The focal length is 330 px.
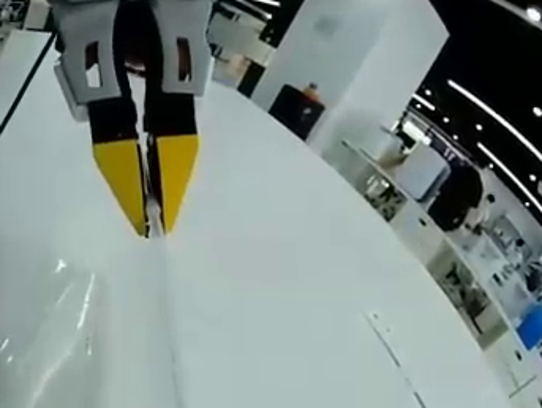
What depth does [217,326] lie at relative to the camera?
334 mm

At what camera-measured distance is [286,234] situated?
0.607 metres

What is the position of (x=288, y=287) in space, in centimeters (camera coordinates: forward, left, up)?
(47.3, -2.7, -11.8)

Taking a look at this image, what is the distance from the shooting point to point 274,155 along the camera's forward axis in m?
0.994

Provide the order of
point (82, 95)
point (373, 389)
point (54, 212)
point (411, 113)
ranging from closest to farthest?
point (82, 95) → point (54, 212) → point (373, 389) → point (411, 113)

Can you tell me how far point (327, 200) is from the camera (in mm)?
934

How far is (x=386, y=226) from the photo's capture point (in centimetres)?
112.5

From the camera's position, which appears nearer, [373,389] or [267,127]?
[373,389]

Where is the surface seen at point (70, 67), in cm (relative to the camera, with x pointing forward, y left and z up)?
(14.0, 9.6, 7.6)

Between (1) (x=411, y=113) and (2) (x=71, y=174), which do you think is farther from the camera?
(1) (x=411, y=113)

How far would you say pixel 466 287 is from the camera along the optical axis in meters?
3.745

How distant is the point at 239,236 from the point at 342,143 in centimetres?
268.2

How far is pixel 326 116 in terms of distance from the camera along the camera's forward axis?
2.828 meters

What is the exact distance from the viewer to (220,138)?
86.2 cm

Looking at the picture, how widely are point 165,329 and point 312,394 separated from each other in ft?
0.596

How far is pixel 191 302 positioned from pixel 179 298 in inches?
0.58

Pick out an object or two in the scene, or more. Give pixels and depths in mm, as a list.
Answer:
- bag (169, 336): 287 mm

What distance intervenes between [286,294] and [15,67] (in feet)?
2.789
